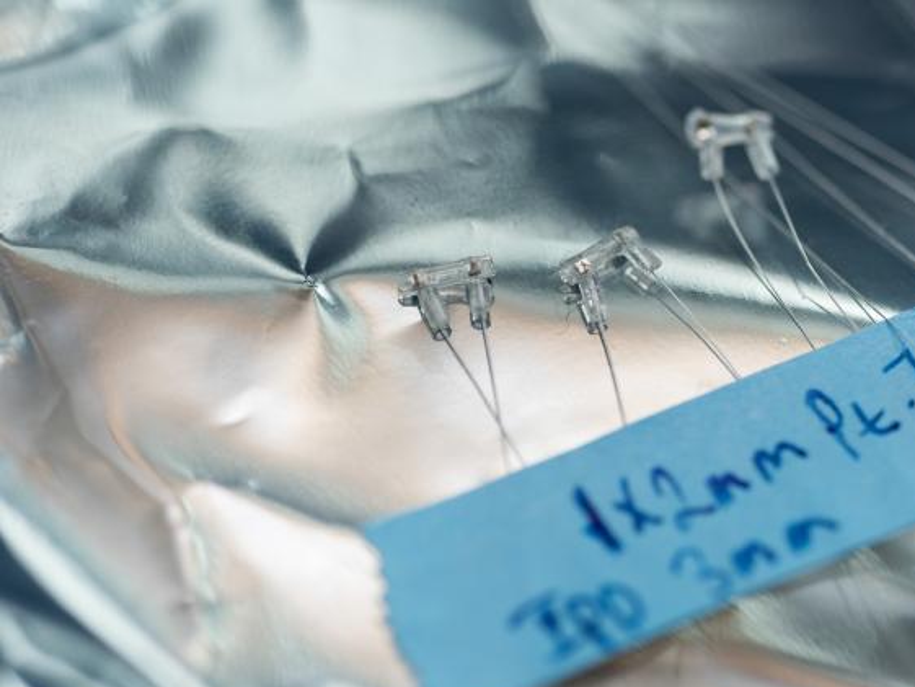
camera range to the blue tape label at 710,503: 12 centimeters.
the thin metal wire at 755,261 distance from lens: 14 centimeters.
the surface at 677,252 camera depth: 14 centimeters.
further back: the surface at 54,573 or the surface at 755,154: The surface at 755,154.
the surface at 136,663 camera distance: 12 centimeters.
